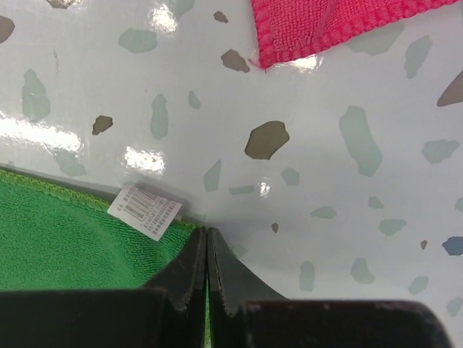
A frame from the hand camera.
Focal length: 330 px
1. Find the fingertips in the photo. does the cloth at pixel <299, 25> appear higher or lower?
Higher
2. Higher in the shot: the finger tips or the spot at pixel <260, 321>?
The finger tips
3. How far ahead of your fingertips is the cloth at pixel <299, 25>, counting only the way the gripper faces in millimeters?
33 millimeters
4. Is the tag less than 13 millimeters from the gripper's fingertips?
No
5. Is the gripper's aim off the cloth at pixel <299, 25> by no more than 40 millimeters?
No
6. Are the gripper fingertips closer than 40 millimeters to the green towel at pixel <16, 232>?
No
